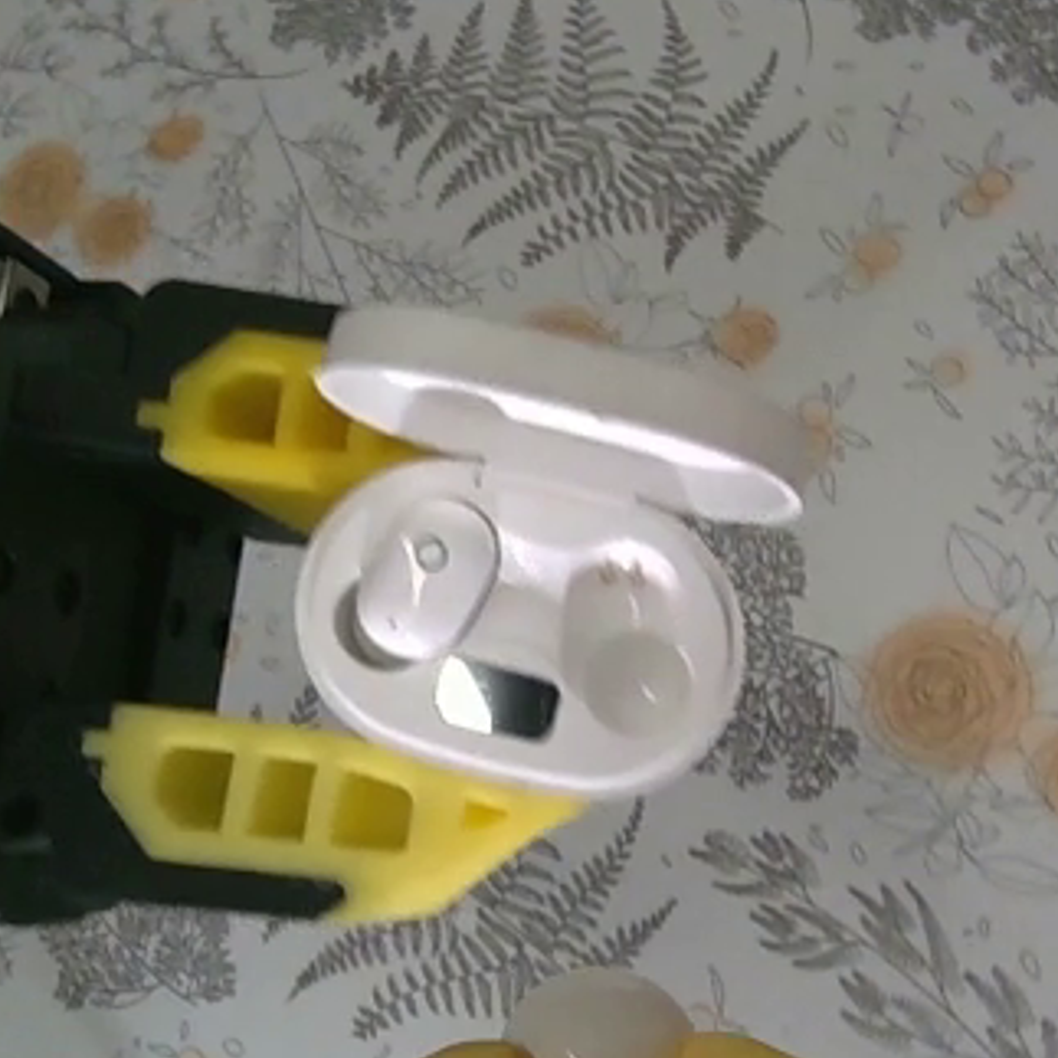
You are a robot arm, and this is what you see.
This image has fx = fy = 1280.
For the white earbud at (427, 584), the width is 15 mm.
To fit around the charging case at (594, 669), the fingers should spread 54 mm.
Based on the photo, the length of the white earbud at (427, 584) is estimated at 22 mm.
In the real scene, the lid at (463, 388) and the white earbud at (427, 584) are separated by 35 mm, point to point.
